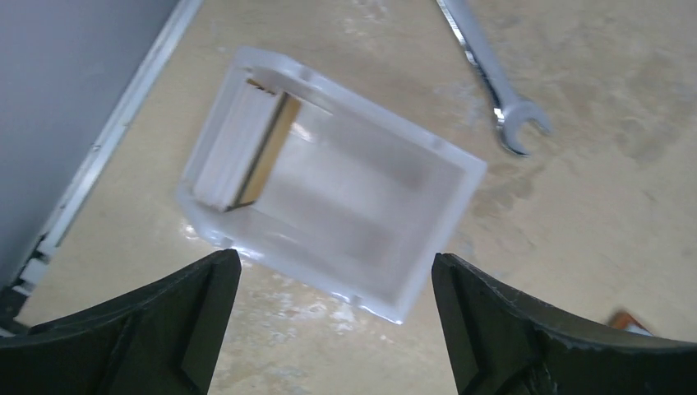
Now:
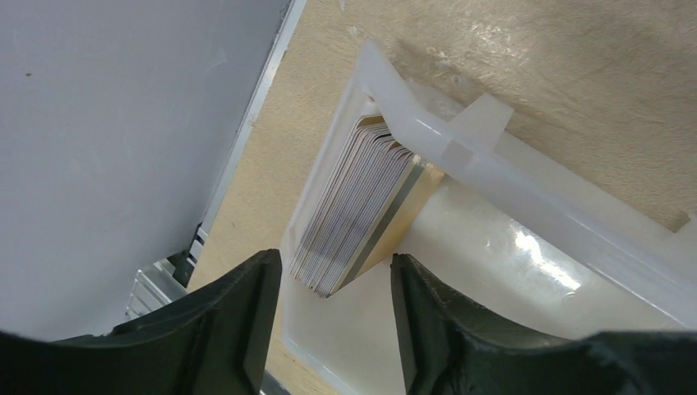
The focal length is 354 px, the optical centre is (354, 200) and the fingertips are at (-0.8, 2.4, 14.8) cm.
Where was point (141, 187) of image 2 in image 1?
out of view
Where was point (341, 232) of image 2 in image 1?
[236, 153]
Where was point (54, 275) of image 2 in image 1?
out of view
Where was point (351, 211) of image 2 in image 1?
[243, 135]
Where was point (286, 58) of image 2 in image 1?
[168, 65]
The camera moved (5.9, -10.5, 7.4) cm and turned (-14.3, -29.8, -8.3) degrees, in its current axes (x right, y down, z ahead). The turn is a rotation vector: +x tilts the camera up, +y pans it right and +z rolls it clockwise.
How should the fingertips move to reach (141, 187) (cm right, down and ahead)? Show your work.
In image 1: out of view, so can't triangulate
Depth by eye ≈ 25.2 cm
Right of the camera ≈ -15.3 cm
Down from the camera ≈ -1.0 cm
Offset = (right, down, depth) − fingertips = (-15.3, -1.0, 25.2) − (-0.8, 2.4, 14.8) = (-14.5, -3.4, 10.4) cm
Would closing now pinch that exact spot? no
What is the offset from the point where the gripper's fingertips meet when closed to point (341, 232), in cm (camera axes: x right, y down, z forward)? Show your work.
In image 1: (236, 153)
Lens distortion: small
Without the rotation = (236, 153) rotated by (14.3, 29.8, 8.3) degrees = (439, 55)
Shift in y = 55 − 232 = -177 px
Pixels from centre = 55 − 200 = -145 px
Depth = (focal length × move down − pixels from centre × move ahead) / shift = (354 × (-10.5) − (-145) × 7.4) / (-177) = (-3717 − (-1073)) / (-177) = -2644 / (-177) = 14.9 cm
Right of the camera = (x − centre x) × depth / focal length = (341 − 354) × 14.9 / 354 = -0.5 cm
Down from the camera = (y − centre y) × depth / focal length = (232 − 200) × 14.9 / 354 = 1.3 cm
Offset = (right, down, depth) − fingertips = (-0.5, 1.3, 14.9) − (-0.8, 2.4, 14.8) = (0.3, -1.1, 0.1) cm
Would closing now pinch that exact spot? maybe
